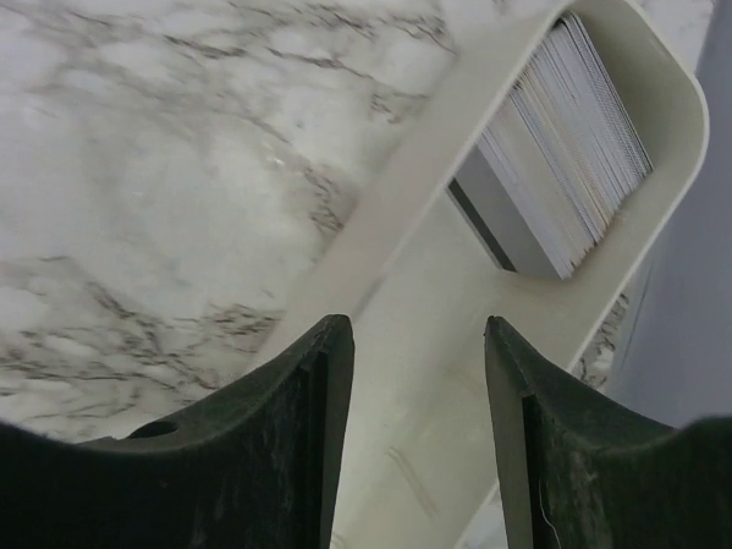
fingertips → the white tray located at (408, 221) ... 6 cm
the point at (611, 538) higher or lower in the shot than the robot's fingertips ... lower
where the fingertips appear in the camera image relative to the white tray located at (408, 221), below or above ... below
